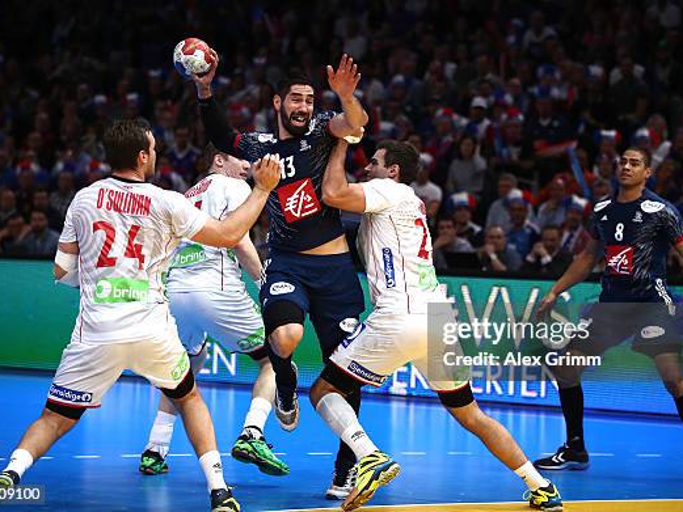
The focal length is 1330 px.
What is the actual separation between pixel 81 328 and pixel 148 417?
5.07m

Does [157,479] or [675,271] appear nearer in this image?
[157,479]

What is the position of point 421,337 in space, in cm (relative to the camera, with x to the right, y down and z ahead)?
(48, 49, 791)

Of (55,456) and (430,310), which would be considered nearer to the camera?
(430,310)

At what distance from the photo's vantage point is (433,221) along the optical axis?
15.4 m

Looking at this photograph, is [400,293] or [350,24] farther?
[350,24]

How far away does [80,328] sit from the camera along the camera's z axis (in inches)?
288

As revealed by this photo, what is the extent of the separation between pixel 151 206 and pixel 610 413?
7.10m

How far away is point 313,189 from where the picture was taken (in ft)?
28.1

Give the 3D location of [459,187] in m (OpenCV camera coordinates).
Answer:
(1.48, -0.86, 16.63)

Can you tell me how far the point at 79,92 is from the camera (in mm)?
21342

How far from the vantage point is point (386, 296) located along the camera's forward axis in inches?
315

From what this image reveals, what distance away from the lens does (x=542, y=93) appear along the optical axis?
1740cm

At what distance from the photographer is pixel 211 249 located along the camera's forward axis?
9.96 m

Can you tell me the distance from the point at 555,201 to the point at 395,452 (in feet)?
18.7

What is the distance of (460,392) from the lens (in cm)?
788

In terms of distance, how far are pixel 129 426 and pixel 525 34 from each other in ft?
32.5

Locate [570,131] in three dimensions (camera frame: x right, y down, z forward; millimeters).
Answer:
(2905, -1577, 16752)

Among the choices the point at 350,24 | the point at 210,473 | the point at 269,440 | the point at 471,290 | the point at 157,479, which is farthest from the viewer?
the point at 350,24

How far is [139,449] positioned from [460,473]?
8.48ft

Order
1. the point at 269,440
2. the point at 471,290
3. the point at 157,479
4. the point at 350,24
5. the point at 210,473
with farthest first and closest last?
the point at 350,24 > the point at 471,290 > the point at 269,440 > the point at 157,479 > the point at 210,473

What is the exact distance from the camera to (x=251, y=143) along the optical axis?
8.84 metres

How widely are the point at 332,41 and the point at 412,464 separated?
467 inches
